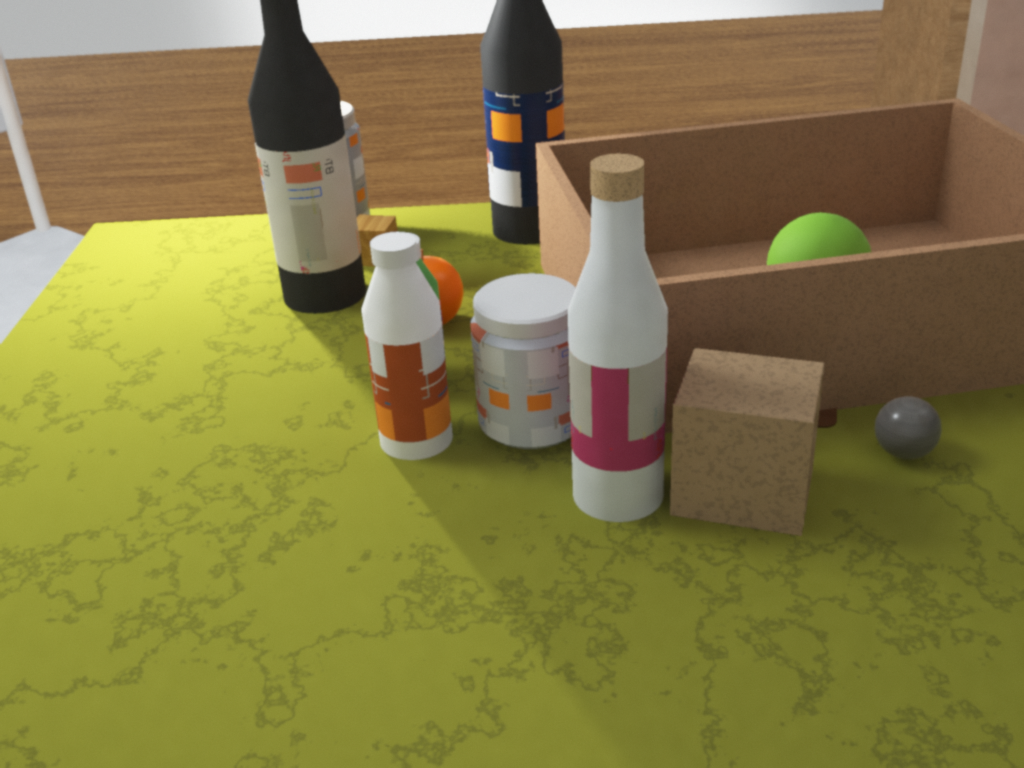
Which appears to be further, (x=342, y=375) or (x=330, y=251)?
(x=330, y=251)

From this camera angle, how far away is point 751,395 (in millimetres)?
671

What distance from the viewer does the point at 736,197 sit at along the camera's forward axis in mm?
1030

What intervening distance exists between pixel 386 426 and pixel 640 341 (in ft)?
0.711

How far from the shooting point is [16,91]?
15.976 ft

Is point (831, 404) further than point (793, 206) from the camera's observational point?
No

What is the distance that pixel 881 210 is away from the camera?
106.2cm

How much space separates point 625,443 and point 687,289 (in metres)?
0.124

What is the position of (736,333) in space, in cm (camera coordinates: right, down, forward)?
(15.5, -3.5, 75.9)

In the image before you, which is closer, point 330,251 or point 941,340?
point 941,340

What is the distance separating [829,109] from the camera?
407.7 cm

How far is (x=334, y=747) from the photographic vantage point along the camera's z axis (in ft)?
1.858

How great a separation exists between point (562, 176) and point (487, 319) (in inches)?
8.70

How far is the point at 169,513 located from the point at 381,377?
0.169 metres

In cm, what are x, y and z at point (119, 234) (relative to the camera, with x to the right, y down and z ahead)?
(-41.4, -15.8, 116.2)

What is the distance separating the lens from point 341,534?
714mm

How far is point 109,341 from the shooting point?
0.958 metres

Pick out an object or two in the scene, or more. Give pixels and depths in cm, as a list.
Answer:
- ball (908, 428): 72.5 cm
